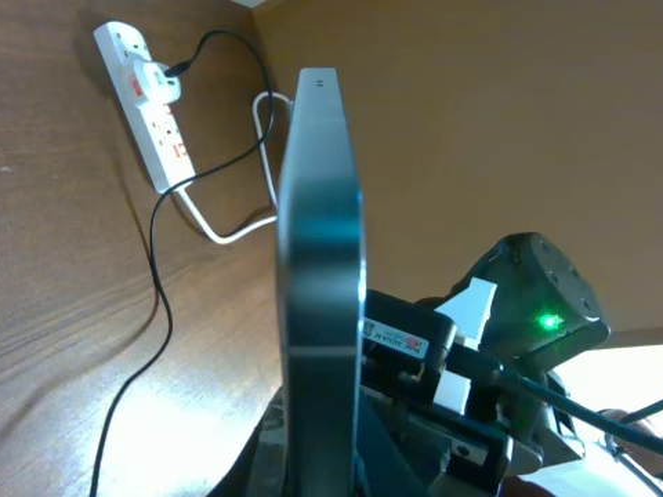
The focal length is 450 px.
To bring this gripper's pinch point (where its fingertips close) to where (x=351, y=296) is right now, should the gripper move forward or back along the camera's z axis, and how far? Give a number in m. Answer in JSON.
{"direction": "back", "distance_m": 0.042}

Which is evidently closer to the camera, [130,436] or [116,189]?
[130,436]

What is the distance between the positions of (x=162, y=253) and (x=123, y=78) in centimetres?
20.9

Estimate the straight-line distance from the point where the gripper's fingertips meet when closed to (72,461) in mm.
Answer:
401

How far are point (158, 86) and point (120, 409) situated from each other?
0.358 meters

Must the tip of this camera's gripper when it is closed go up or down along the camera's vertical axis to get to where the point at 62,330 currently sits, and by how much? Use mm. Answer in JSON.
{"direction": "down", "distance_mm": 42}

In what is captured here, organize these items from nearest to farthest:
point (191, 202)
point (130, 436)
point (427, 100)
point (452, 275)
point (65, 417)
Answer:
point (65, 417), point (130, 436), point (191, 202), point (427, 100), point (452, 275)

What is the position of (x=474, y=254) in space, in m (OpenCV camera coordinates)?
(0.286, 0.013, 0.904)

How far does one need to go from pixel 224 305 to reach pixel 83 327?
8.67 inches

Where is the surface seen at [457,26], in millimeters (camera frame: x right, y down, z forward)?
(229, -402, 814)

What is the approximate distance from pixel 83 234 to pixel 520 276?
0.411 m

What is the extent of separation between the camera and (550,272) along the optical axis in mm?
238

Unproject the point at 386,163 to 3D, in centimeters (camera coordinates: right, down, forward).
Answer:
(11.0, -17.3, 91.7)

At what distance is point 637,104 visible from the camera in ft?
2.464

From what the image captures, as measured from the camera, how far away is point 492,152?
33.11 inches

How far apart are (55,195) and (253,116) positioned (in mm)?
458

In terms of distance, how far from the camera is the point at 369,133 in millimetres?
912

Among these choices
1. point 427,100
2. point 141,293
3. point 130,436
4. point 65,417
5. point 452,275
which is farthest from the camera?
point 452,275

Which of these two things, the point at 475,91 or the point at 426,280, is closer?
the point at 475,91

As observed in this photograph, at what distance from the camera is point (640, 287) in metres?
0.807

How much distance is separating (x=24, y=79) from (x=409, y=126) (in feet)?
2.113

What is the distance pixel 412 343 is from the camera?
0.572 feet

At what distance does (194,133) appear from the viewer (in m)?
0.655

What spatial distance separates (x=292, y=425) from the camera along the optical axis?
0.060m

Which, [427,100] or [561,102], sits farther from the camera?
[427,100]

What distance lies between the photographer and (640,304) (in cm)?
81.2

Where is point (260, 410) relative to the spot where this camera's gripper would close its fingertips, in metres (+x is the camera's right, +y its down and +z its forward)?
(-0.101, 0.203, 0.555)
